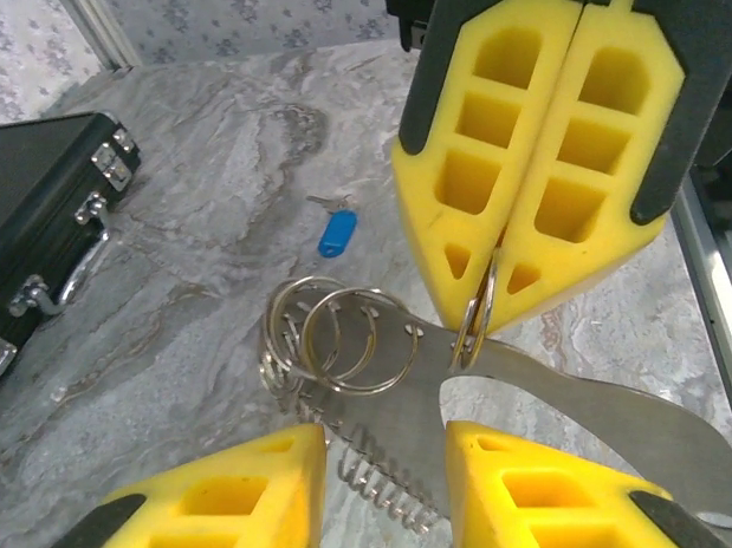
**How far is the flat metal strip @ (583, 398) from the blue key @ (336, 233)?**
290 millimetres

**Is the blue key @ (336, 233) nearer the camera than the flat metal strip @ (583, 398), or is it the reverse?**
the flat metal strip

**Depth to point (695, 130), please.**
76 millimetres

